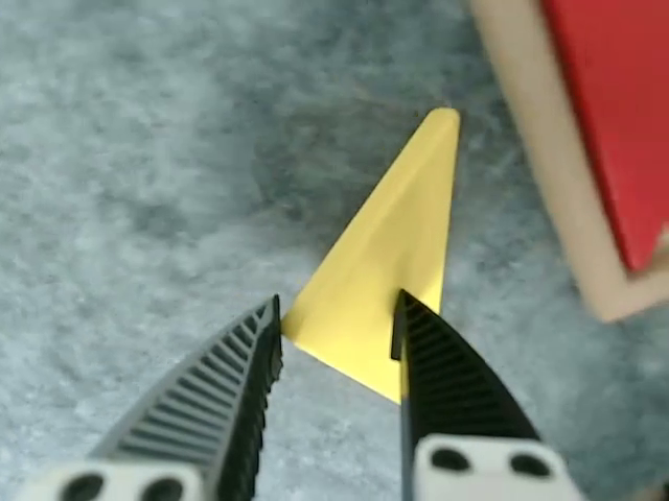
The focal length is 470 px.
Looking at this photo, what's the depth of the spot at pixel (x=23, y=172), in inches? Just the number.
6
Straight-line distance, the spot at pixel (x=292, y=425) to the spot at pixel (x=608, y=409), in inches? Just the number.
4
From where this photo was taken, how far away is the spot at pixel (x=644, y=201), in inches? Just the number.
5
How far is the spot at pixel (x=230, y=185) from me, looking through this camera, in inches? Just the number.
6
Length of the straight line joining the spot at pixel (x=23, y=172) and the spot at pixel (x=107, y=473), in inches? Just the number.
4
4 inches: is the spot at pixel (x=292, y=425) farther than that from the camera? Answer yes or no.
Yes.
